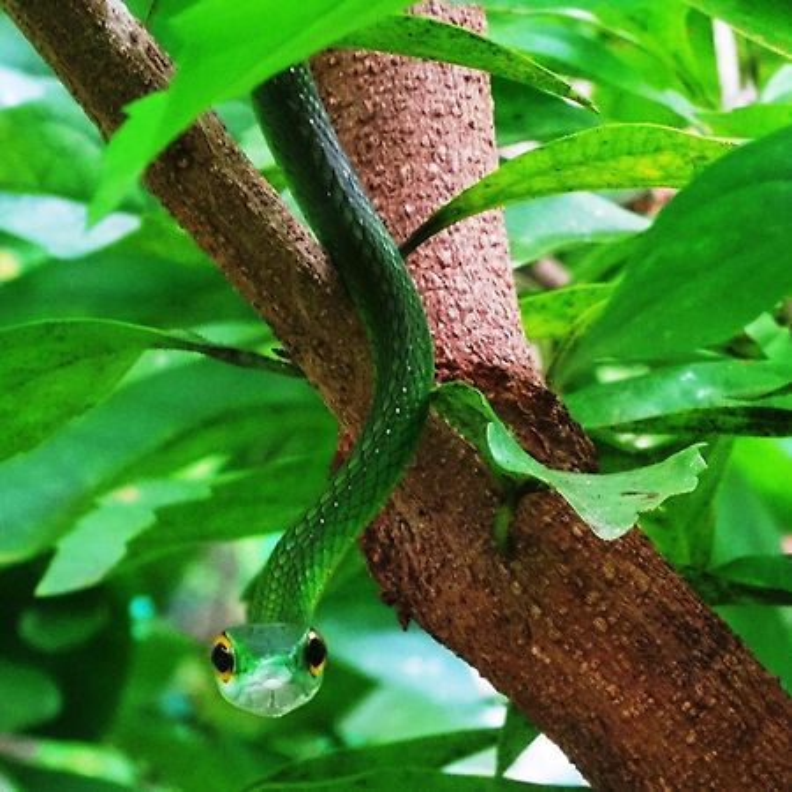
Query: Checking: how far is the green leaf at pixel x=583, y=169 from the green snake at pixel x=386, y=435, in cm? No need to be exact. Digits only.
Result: 6
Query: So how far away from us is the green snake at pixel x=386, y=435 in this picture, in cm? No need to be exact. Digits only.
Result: 36
